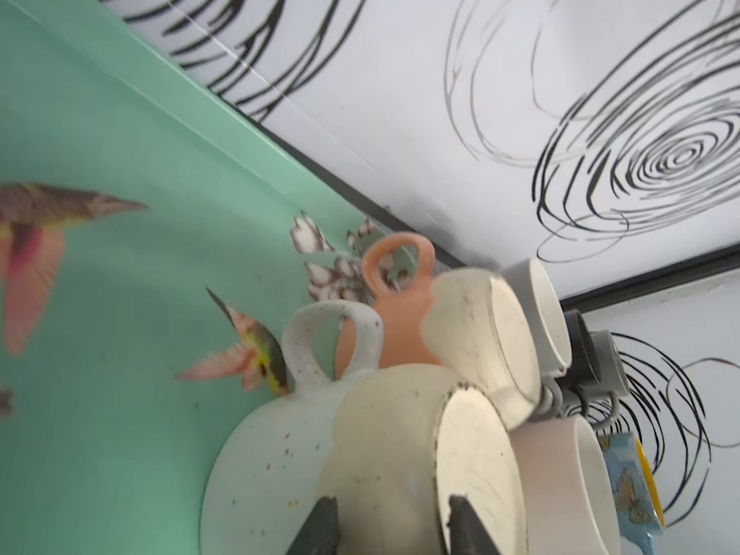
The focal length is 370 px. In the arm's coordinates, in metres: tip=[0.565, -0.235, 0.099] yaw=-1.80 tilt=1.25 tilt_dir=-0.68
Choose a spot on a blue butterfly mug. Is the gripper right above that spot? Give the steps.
Blue butterfly mug: pixel (639, 513)
Going straight down, the gripper lands at: (393, 509)
Error right in the image ≈ 0.349 m
Error up in the image ≈ 0.015 m
Image right, in the arm's axes = (cos(yaw), sin(yaw)) = (cos(-1.80), sin(-1.80)) = (-0.227, -0.974)
Image up, in the arm's axes = (-sin(yaw), cos(yaw)) = (0.974, -0.227)
Move = error right × image right + error up × image up = 0.349 × (-0.227, -0.974) + 0.015 × (0.974, -0.227) = (-0.065, -0.343) m
New position = tip + move = (0.565, -0.235) + (-0.065, -0.343) = (0.500, -0.578) m
Length of the move = √((-0.065)² + (-0.343)²) = 0.349 m
Lined up (within 0.02 m)? 0.349 ≥ 0.02, so no
